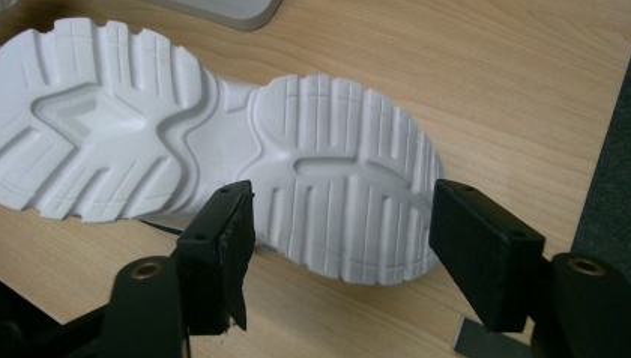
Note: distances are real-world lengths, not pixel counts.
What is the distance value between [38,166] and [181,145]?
5.1 centimetres

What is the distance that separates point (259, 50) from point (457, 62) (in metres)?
0.156

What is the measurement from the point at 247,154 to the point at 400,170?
0.251 ft

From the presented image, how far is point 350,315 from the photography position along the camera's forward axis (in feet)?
0.654

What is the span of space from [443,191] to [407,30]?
202mm

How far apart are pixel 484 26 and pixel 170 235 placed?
0.280m

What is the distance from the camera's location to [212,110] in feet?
0.489

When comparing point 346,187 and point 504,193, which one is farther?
point 504,193

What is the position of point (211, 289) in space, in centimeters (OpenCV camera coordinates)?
(-2.2, 2.3, 6.9)

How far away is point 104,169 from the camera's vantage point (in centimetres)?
12.7

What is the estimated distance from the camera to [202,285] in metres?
0.069

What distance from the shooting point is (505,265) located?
2.78 inches

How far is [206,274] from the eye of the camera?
69 mm

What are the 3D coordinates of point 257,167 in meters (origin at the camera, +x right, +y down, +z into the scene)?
(-0.026, -0.005, 0.147)

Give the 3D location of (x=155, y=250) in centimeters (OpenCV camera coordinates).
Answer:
(-11.2, 5.0, 22.7)

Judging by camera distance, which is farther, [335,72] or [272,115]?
[335,72]

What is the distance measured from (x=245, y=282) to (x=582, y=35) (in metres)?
0.296

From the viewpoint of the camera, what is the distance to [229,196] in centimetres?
9.1

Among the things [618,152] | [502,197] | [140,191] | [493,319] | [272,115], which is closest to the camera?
[493,319]

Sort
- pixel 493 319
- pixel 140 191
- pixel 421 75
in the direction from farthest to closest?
pixel 421 75 > pixel 140 191 > pixel 493 319

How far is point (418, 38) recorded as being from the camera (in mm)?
253

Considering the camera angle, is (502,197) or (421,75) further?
(421,75)

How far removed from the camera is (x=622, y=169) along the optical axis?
0.816 metres
